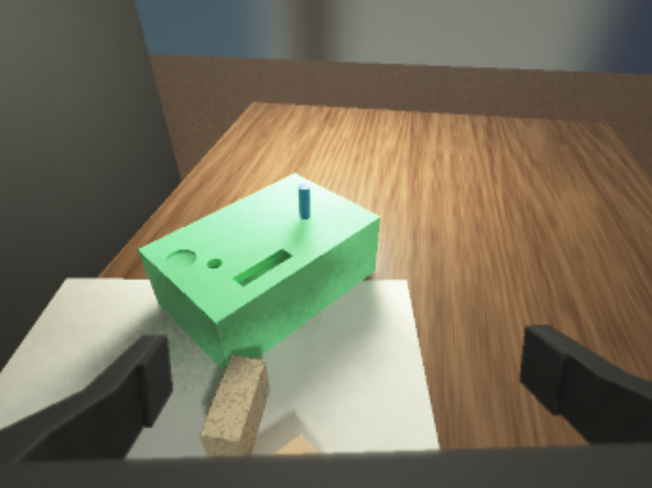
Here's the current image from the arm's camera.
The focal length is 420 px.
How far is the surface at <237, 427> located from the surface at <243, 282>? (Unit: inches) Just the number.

4.9

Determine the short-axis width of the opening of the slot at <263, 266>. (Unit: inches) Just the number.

0.6

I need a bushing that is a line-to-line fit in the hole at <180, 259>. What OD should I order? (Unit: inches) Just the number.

1.1

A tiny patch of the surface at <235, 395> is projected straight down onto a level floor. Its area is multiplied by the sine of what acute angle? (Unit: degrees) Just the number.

90

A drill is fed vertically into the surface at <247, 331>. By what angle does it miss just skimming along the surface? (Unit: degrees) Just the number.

0

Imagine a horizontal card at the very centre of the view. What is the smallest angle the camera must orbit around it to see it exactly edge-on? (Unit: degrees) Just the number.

38

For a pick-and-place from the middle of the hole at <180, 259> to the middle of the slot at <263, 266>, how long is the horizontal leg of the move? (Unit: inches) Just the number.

3.1

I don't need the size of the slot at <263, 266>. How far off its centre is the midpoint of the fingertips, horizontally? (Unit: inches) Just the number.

8.5

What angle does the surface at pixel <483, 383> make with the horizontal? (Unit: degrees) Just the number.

0

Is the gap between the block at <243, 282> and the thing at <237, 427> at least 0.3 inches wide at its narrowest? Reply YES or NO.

YES.

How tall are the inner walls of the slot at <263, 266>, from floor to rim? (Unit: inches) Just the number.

0.4

